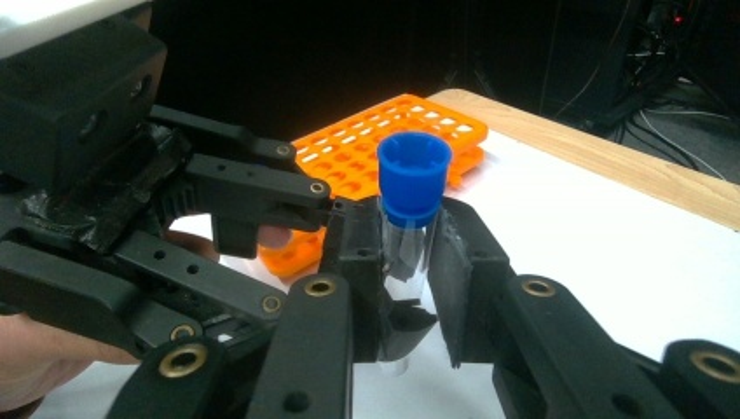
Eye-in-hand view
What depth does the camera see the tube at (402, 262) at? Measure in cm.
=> about 8.5 centimetres
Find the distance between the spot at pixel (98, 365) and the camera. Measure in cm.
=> about 26.6 centimetres
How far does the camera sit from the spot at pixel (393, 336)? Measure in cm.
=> about 8.8 centimetres
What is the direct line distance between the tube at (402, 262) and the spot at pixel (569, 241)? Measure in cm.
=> about 26.6 centimetres
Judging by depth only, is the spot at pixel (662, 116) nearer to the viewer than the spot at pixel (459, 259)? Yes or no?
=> no
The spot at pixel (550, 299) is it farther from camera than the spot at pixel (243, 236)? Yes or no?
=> no
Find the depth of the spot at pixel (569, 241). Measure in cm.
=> about 30.2 centimetres
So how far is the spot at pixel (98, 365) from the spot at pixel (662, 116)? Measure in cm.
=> about 201.7 centimetres
